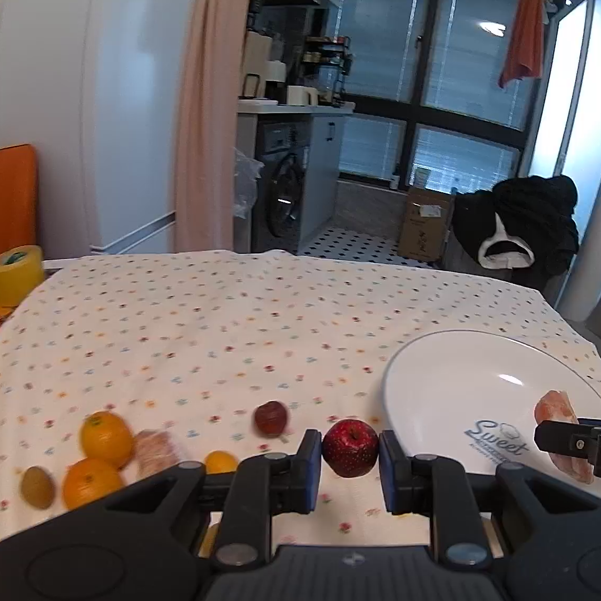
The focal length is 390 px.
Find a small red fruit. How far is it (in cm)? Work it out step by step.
Pixel: (351, 442)
Edge pixels: (350, 419), (350, 477)
Span in the image = 477 - 419 = 58 px
Real span ≈ 2.2 cm
Distance from the camera = focal length * real span / span in the image = 390 * 2.2 / 58 = 14.8 cm
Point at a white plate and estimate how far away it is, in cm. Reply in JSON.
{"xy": [460, 393], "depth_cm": 32.7}
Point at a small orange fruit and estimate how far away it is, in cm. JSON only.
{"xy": [106, 435], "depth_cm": 20.9}
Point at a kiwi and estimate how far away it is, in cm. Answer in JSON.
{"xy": [35, 485], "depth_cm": 17.3}
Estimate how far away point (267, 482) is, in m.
0.088
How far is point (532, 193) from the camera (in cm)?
111.5
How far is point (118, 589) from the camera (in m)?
0.044
